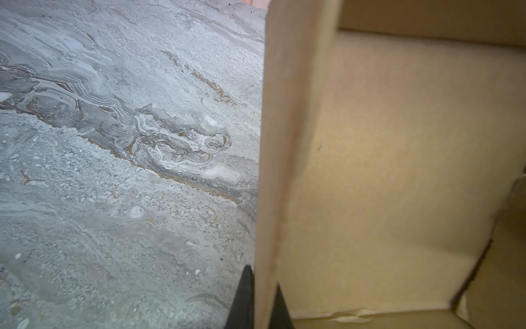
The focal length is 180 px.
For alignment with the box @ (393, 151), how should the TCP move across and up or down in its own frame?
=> right 0.09 metres, up 0.04 metres
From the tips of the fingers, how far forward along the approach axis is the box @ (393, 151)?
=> 0.05 metres
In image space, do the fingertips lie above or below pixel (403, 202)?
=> below
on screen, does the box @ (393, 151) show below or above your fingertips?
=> above
